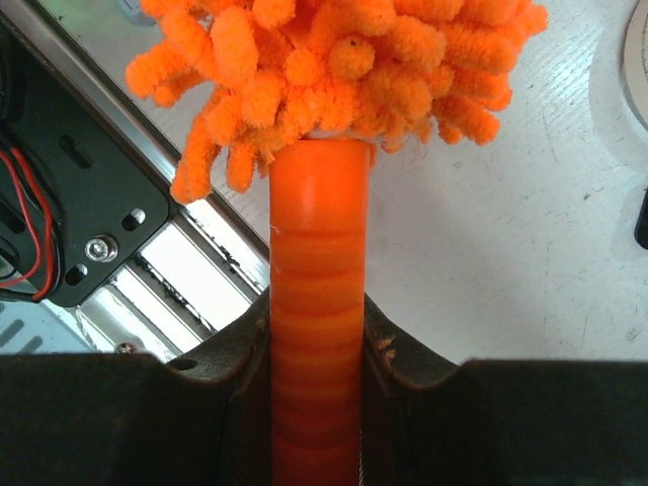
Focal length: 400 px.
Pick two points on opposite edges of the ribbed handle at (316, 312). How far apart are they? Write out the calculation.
Physical size ≈ 2.2 cm
Opposite edges: (270, 312), (362, 312)
Size in the image = 362 − 270 = 92 px
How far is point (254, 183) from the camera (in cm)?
17.7
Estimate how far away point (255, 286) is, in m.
0.186
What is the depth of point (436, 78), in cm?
7.8
